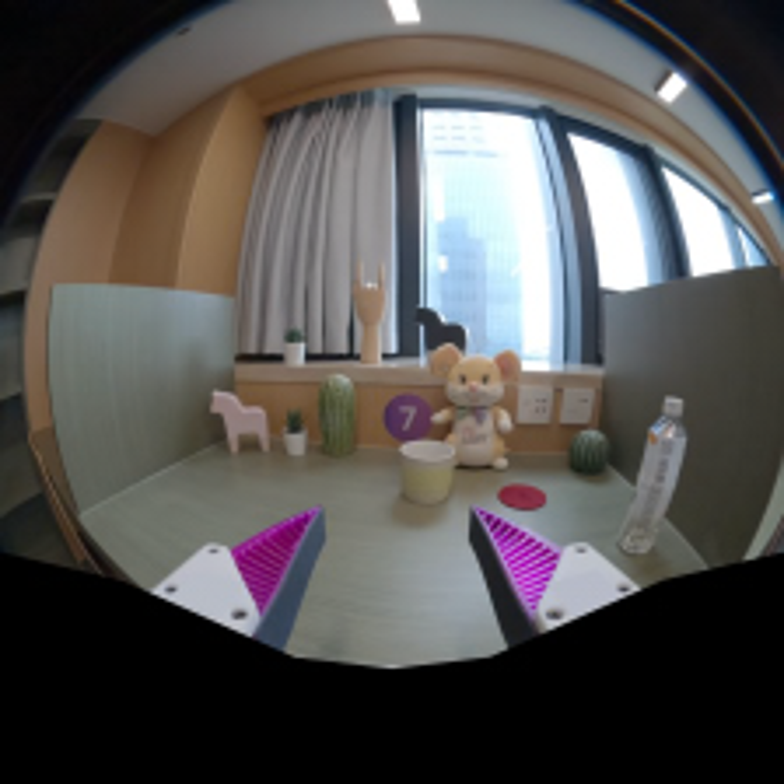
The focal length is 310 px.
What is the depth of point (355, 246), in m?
1.002
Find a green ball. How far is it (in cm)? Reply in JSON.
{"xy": [589, 449], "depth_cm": 53.1}
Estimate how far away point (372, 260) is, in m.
1.018
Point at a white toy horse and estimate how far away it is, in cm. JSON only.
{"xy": [239, 418], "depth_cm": 66.9}
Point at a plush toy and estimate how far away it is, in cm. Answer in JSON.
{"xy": [474, 386], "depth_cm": 58.1}
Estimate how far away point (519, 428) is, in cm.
68.4
